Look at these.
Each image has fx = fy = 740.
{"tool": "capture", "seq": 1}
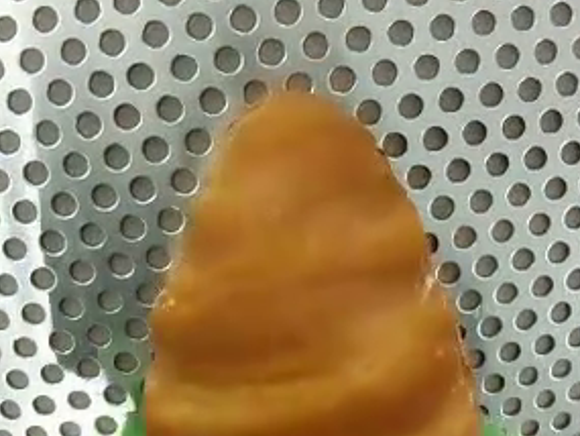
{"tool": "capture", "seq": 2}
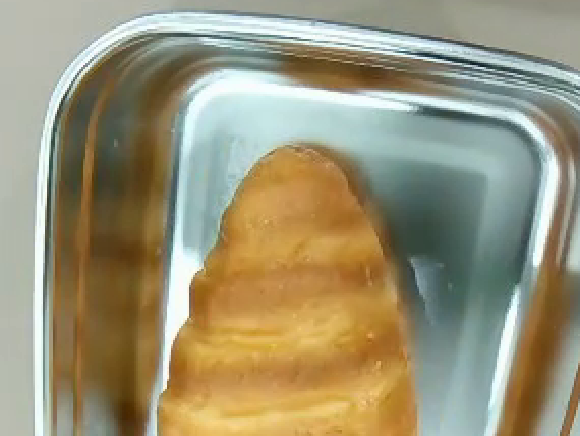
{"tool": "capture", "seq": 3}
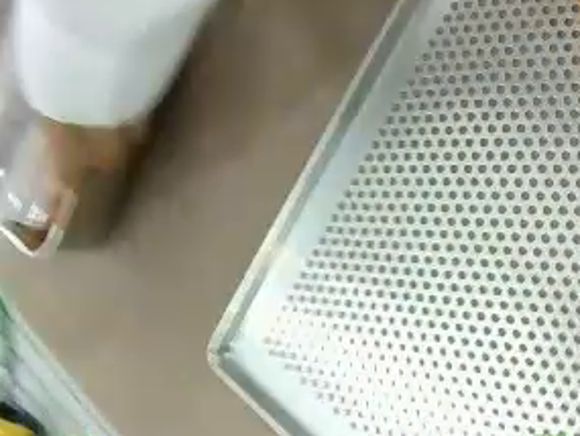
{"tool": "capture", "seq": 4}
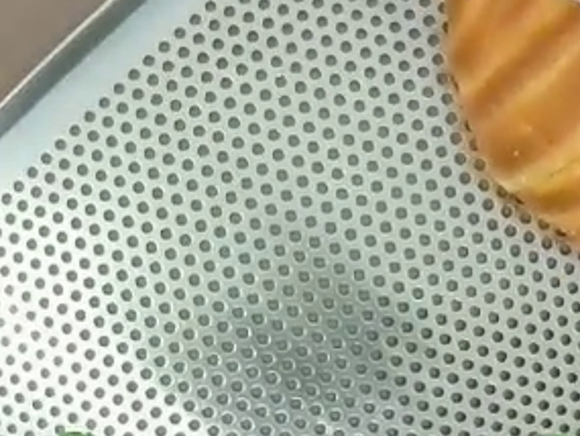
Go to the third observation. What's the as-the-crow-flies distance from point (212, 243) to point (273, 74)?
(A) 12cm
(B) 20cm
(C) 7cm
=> (A)
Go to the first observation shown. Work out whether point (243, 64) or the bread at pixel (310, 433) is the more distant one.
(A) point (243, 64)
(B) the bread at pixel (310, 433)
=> (A)
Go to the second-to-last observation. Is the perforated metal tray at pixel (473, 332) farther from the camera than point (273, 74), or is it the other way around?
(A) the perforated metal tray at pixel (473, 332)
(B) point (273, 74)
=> (B)
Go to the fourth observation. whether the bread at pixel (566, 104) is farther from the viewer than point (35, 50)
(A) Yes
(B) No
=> (B)
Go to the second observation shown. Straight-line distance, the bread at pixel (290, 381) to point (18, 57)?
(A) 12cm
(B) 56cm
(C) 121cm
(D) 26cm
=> (A)
